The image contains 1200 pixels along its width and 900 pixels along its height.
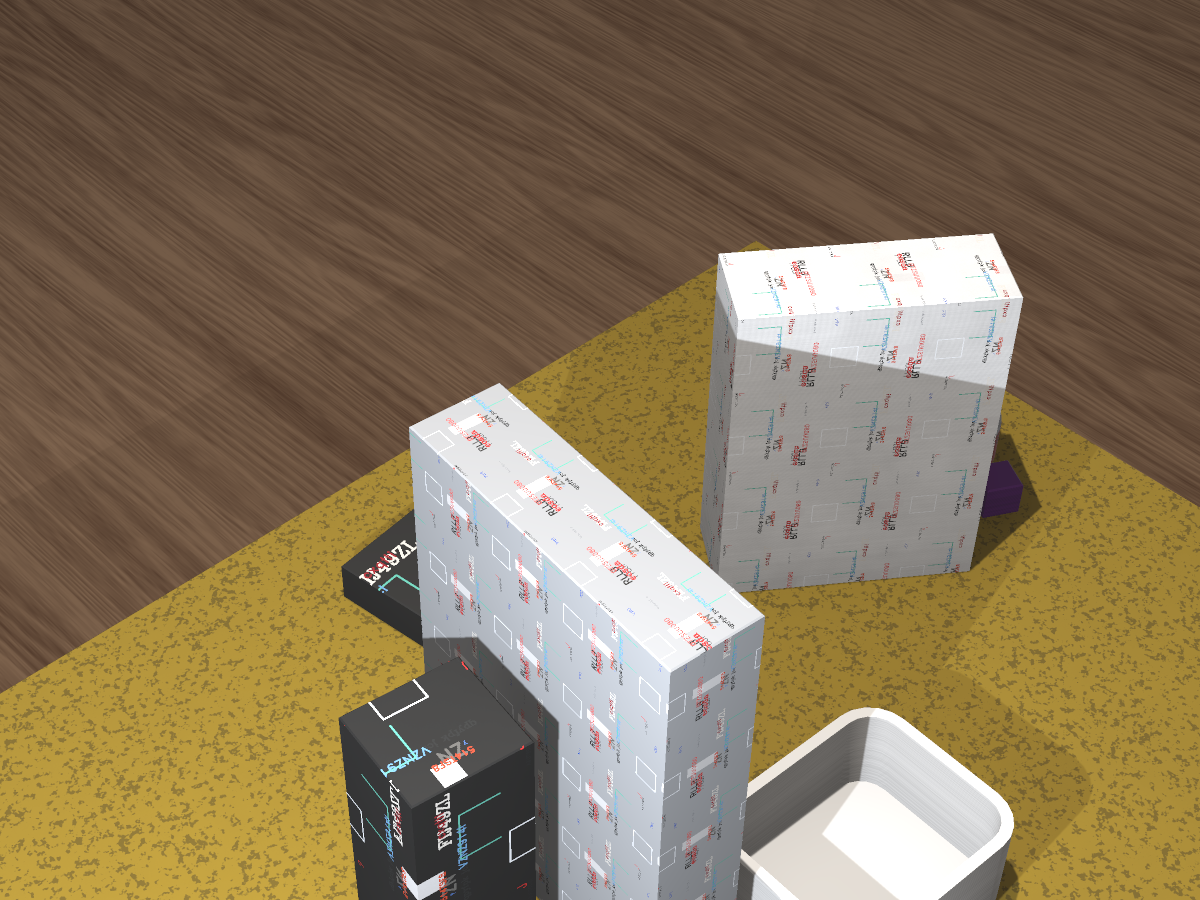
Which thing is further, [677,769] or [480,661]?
[480,661]

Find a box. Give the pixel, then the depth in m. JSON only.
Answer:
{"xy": [590, 653], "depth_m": 0.931}

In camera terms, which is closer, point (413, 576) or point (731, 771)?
point (731, 771)

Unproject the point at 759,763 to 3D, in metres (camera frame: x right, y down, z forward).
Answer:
(0.093, 0.182, 1.187)

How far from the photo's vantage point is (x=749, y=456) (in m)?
1.207

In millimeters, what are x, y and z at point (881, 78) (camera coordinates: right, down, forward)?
(453, -598, 3293)

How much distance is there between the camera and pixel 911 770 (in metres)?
1.140

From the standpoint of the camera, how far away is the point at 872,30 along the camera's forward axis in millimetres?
3402

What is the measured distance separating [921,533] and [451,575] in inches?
14.62

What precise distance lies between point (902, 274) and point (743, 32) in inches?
90.67

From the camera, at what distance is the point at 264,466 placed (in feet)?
8.527

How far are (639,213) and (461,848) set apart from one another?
6.922 ft

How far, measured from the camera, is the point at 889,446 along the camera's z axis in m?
1.218

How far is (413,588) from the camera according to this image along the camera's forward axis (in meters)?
1.247

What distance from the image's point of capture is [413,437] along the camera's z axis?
0.989 m

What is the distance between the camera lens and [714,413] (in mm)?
1238

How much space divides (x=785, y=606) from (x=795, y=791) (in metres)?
0.173

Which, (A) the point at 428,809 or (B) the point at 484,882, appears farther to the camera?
(B) the point at 484,882
